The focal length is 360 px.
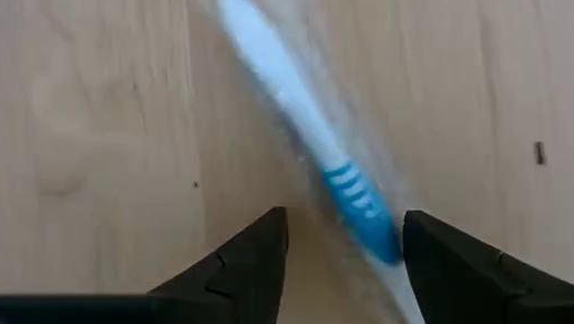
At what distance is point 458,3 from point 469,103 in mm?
33

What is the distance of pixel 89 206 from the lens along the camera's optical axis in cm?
10.4

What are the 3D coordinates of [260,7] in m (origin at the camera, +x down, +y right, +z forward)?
(-0.047, -0.008, 0.108)

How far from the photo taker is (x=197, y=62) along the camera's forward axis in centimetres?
10.6

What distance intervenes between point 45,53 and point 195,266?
0.080m

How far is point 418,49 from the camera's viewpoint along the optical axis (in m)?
0.111

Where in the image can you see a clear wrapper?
(296, 103)

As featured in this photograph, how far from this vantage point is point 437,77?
0.364ft

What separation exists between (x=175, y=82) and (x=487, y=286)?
9.3 centimetres

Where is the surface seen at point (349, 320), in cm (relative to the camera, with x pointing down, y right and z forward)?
(4.8, 1.9, 10.7)

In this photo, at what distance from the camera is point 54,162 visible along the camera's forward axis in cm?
10.4

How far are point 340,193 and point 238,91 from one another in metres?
0.042

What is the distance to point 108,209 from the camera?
0.342 ft

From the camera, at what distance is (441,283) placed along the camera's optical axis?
0.078m

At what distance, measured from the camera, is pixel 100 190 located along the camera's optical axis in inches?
4.10
